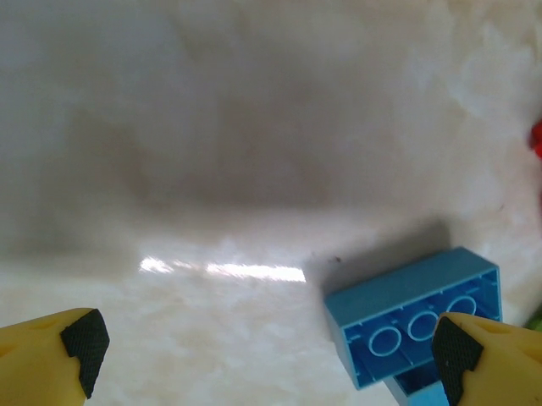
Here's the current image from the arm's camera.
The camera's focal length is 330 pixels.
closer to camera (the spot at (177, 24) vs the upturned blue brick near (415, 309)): the spot at (177, 24)
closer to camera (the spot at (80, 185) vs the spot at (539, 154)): the spot at (80, 185)
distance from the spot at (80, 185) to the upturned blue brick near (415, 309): 12.7 cm
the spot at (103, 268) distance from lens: 11.9 cm
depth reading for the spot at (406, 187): 13.2 cm
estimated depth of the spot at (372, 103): 12.0 cm
